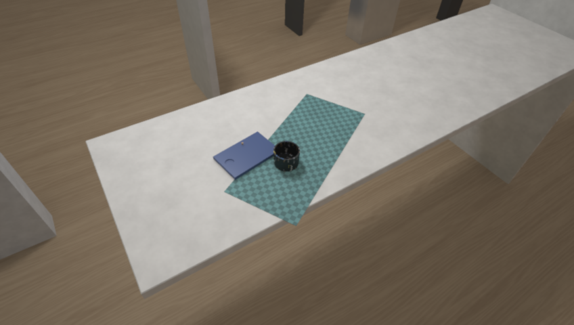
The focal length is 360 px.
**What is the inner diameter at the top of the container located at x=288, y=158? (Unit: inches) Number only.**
2.5

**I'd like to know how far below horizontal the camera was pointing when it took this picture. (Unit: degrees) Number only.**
47

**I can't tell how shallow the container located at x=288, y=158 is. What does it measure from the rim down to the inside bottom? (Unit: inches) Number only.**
1.7

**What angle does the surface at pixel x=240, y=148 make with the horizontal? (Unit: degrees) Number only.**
0

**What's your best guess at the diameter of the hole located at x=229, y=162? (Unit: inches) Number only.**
1.0

